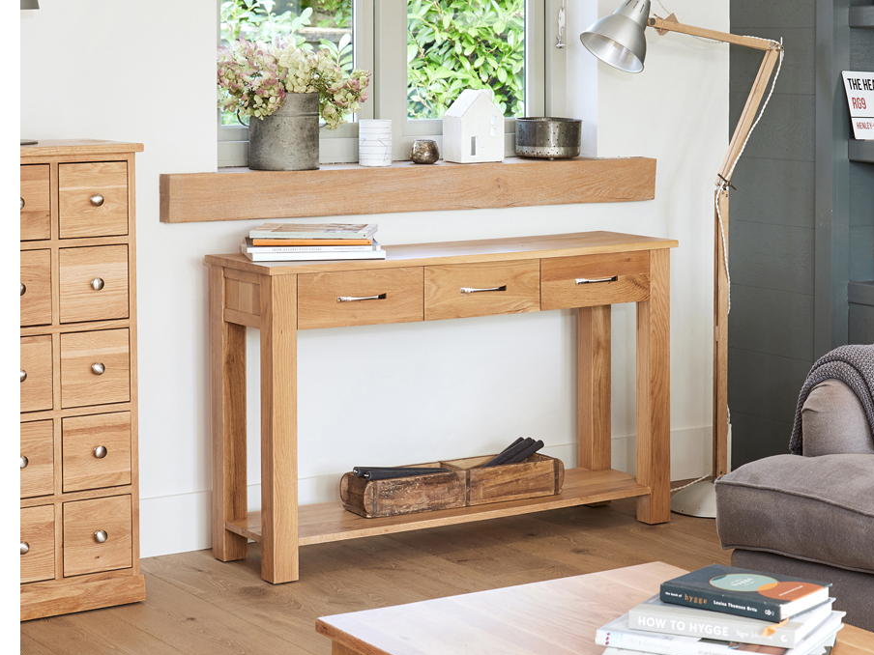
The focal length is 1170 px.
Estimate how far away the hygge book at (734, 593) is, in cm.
153.4
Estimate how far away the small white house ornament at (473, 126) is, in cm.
378.5
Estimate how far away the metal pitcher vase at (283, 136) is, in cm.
340.0
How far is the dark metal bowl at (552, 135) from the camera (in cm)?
391.4
